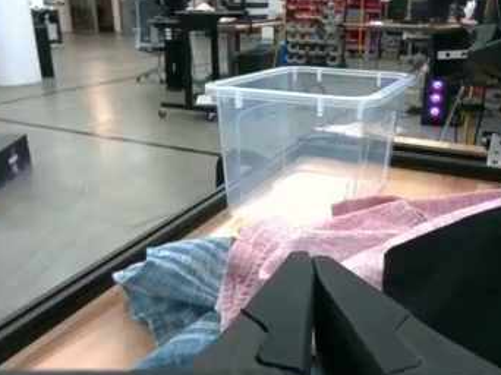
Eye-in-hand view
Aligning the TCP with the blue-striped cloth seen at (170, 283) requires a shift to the left.
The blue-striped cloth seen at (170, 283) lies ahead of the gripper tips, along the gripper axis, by 21.8 cm.
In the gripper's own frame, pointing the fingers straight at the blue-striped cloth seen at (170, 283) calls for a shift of 8.5 cm left and 13.4 cm down.
